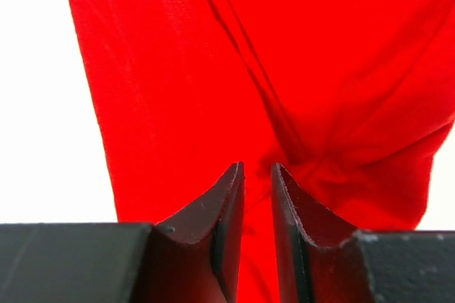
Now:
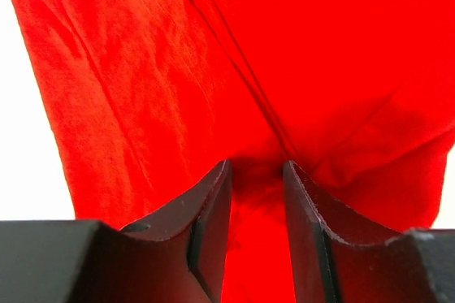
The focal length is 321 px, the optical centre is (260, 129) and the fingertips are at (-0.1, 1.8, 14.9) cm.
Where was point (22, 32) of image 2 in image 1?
[78, 40]
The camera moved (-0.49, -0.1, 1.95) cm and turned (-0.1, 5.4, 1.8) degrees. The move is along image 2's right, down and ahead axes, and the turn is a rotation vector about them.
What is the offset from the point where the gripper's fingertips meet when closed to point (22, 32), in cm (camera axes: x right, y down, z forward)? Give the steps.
In image 1: (78, 40)
Lens distortion: small, but the point shifts too little to triangulate reliably
Depth ≈ 19.3 cm
Right of the camera ≈ -14.5 cm
Down from the camera ≈ -5.9 cm
From the fingertips = (right, down, depth) − fingertips = (-14.5, -5.9, 19.3) − (-0.1, 1.8, 14.9) = (-14.4, -7.7, 4.4) cm
Between the fingers? no
